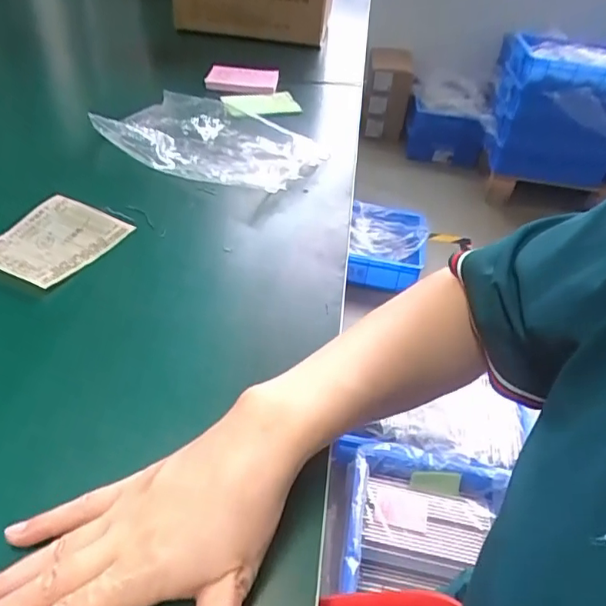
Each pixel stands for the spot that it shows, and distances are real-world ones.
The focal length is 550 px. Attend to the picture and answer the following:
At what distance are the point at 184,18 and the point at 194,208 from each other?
0.667 meters

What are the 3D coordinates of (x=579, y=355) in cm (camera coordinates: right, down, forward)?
(12.3, 2.3, 24.6)

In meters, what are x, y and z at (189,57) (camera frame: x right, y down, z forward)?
(-0.231, -0.500, 1.124)

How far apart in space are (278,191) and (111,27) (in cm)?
102.3

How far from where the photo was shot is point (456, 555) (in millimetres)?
962

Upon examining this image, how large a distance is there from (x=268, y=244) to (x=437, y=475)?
2.414 ft

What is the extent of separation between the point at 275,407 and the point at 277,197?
1.040 ft

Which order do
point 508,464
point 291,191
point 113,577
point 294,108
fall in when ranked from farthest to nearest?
point 508,464, point 294,108, point 291,191, point 113,577

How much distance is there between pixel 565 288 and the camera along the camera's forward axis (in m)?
0.265

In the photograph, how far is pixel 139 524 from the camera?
0.855 feet

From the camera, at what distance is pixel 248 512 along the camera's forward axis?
25.7cm

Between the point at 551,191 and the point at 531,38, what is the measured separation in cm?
56.6

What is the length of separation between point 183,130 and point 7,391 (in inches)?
15.28

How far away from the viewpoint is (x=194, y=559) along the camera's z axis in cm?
25.0

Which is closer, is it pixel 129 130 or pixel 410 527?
pixel 129 130

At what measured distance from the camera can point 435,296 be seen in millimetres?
357

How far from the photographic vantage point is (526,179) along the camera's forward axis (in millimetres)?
2047

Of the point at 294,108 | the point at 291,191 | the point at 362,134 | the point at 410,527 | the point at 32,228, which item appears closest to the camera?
the point at 32,228

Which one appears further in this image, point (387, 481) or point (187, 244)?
point (387, 481)

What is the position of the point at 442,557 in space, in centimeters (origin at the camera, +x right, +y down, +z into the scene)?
(24.4, 44.4, 96.4)

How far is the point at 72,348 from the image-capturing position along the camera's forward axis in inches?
15.75

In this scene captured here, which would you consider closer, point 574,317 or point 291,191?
point 574,317

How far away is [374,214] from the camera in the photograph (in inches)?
68.69
